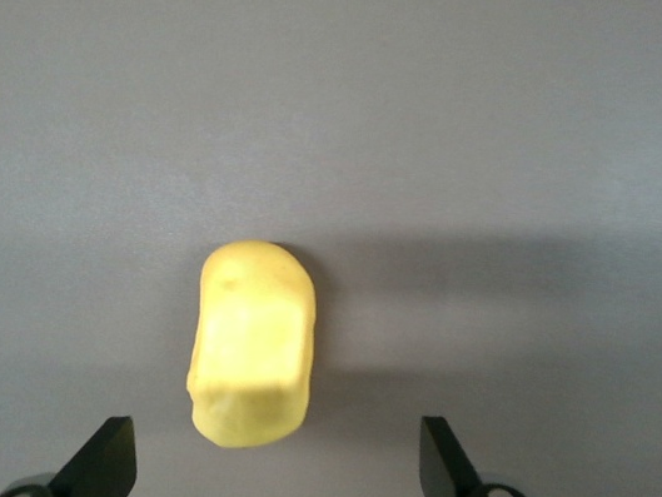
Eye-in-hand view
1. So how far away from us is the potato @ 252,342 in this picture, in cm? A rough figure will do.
19
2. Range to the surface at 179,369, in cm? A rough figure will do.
24
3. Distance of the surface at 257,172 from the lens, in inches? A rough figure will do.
9
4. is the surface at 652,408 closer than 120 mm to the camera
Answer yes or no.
No
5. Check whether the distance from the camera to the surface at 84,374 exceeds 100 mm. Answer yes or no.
Yes
